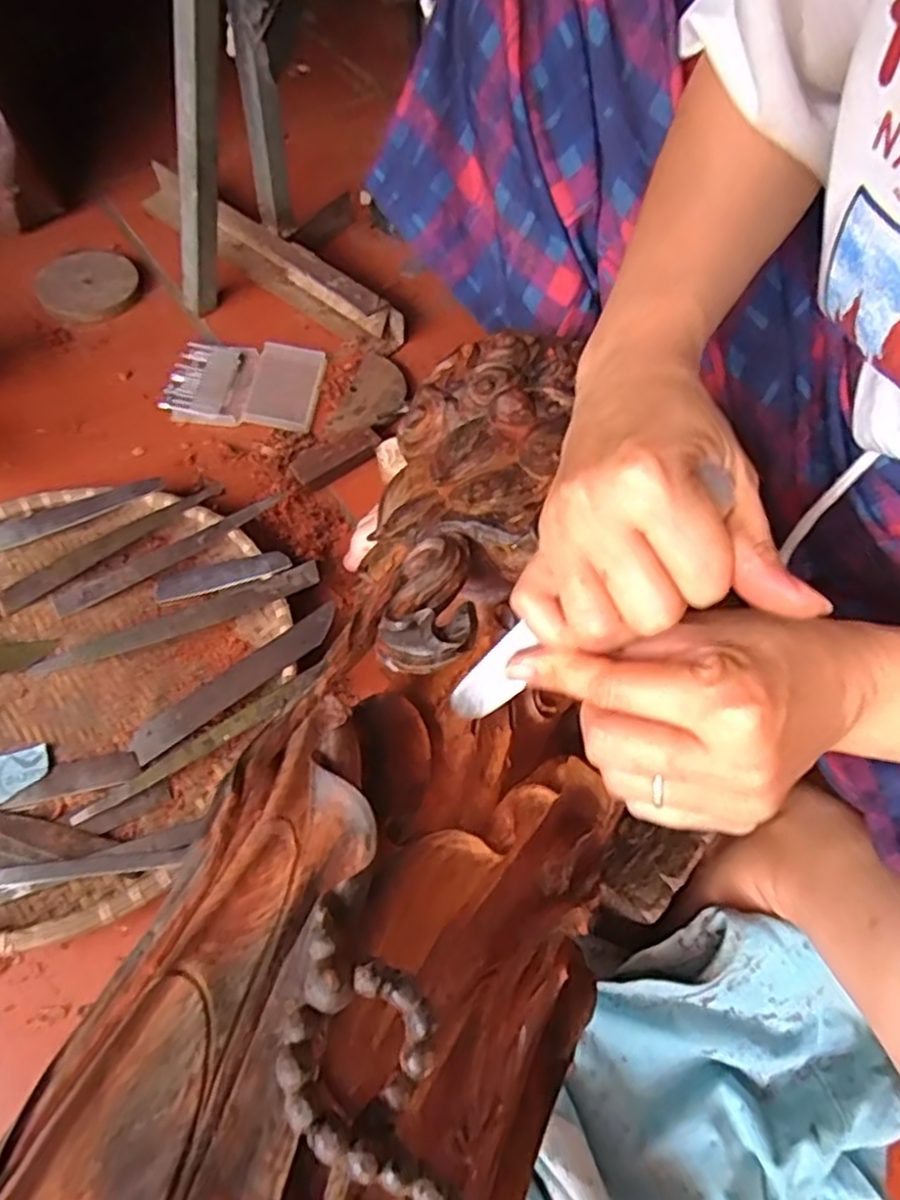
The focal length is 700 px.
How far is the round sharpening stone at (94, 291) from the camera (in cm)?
72.4
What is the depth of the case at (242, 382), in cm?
66.4
